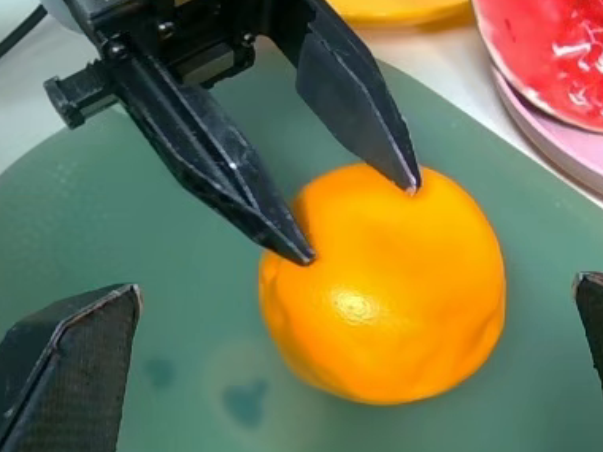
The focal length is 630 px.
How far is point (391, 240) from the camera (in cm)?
16.2
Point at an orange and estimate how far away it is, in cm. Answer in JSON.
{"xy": [392, 317], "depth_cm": 15.6}
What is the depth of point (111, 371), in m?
0.086
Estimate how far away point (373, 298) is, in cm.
15.6
